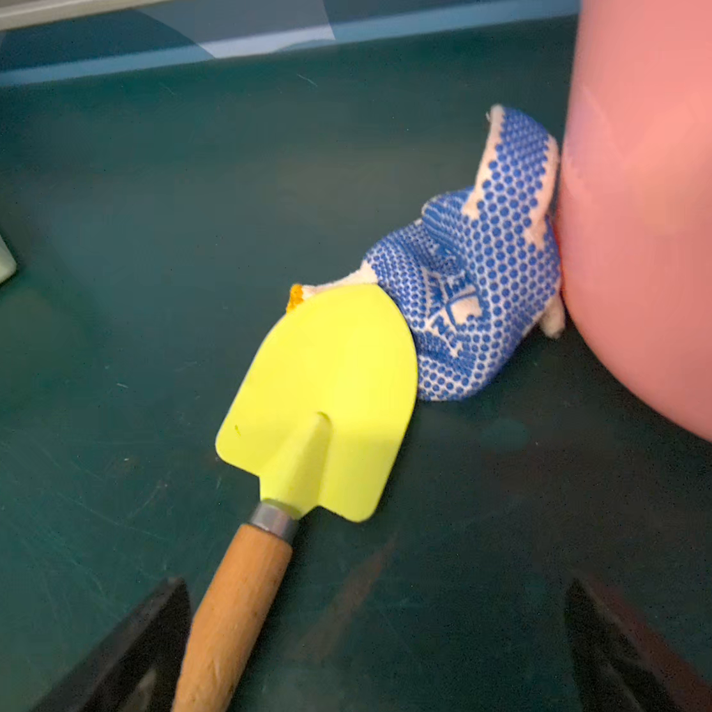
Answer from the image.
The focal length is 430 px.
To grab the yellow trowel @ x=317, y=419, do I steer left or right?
left
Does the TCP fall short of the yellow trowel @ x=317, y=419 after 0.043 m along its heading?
Yes
